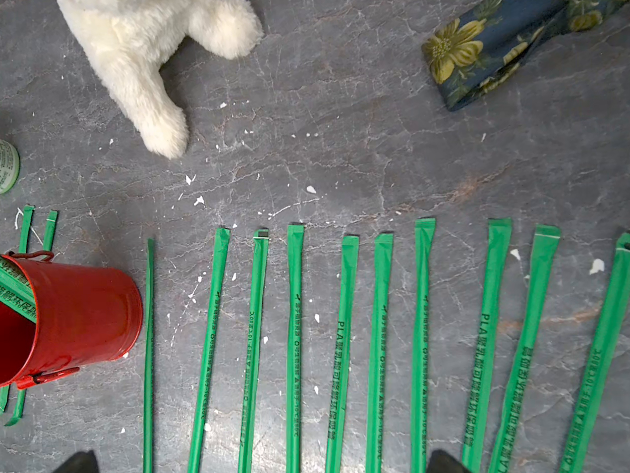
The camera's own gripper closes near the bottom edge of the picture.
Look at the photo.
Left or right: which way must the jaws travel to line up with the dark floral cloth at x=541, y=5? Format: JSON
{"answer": "right"}
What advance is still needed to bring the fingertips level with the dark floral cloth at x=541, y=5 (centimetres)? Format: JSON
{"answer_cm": 21.2}
